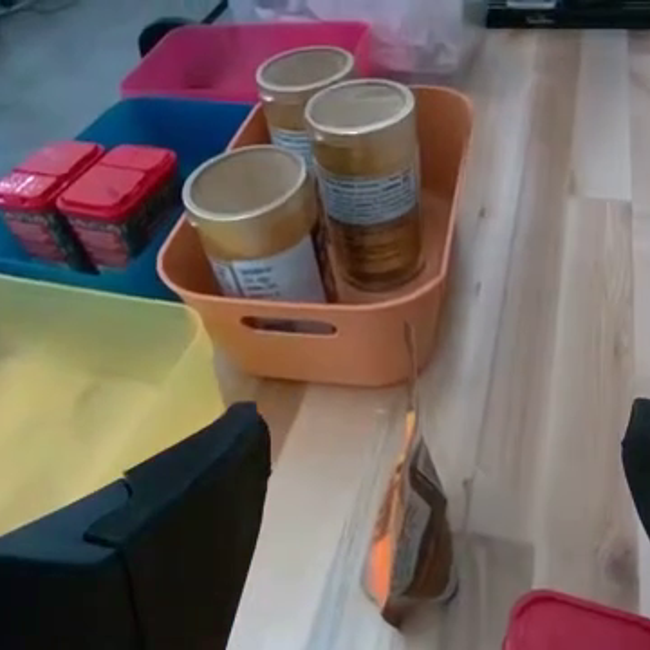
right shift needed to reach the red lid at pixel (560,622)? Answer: Yes
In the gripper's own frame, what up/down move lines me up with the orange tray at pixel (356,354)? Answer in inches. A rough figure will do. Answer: Shift 2 in down.
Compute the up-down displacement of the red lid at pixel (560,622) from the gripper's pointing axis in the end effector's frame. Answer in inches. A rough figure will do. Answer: You need 3 in down.
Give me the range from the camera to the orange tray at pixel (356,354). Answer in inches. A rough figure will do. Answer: Estimated at 12 in.
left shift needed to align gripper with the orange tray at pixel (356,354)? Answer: Yes
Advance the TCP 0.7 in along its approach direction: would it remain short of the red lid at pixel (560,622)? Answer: Yes
